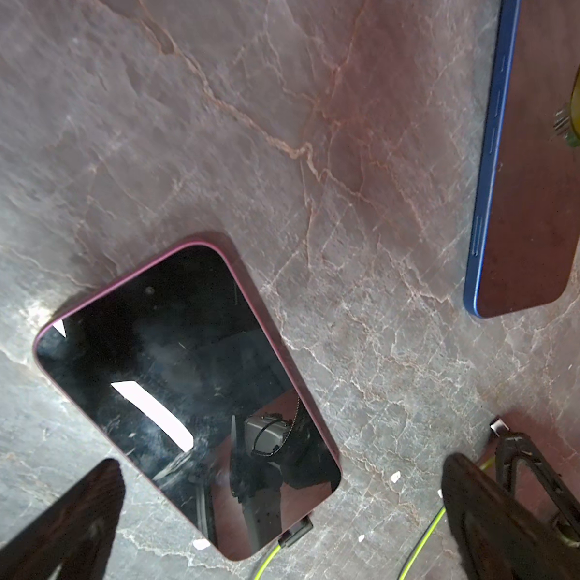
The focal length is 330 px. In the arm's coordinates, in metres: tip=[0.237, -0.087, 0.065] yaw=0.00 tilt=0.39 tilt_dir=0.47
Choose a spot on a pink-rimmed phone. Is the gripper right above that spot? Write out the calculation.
Pink-rimmed phone: at (184, 382)
Spot straight below the gripper: (245, 382)
Offset right in the image ≈ -0.025 m
Offset up in the image ≈ 0.004 m
Image right, in the arm's axes = (cos(yaw), sin(yaw)) = (cos(0.00), sin(0.00)) = (1.000, 0.000)
Image up, in the arm's axes = (-sin(yaw), cos(yaw)) = (0.000, 1.000)
Move = offset right × image right + offset up × image up = -0.025 × (1.000, 0.000) + 0.004 × (0.000, 1.000) = (-0.025, 0.004) m
New position = tip + move = (0.237, -0.087) + (-0.025, 0.004) = (0.212, -0.083) m
Distance to move = √((-0.025)² + 0.004²) = 0.025 m
Lined up (within 0.02 m)? 0.025 ≥ 0.02, so no
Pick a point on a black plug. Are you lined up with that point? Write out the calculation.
Black plug: at (295, 532)
Spot straight below the gripper: (245, 382)
Offset right in the image ≈ 0.025 m
Offset up in the image ≈ -0.096 m
Image right, in the arm's axes = (cos(yaw), sin(yaw)) = (cos(0.00), sin(0.00)) = (1.000, 0.000)
Image up, in the arm's axes = (-sin(yaw), cos(yaw)) = (0.000, 1.000)
Move = offset right × image right + offset up × image up = 0.025 × (1.000, 0.000) + (-0.096) × (0.000, 1.000) = (0.025, -0.096) m
New position = tip + move = (0.237, -0.087) + (0.025, -0.096) = (0.262, -0.183) m
Distance to move = √(0.025² + (-0.096)²) = 0.099 m
Lined up (within 0.02 m)? 0.099 ≥ 0.02, so no
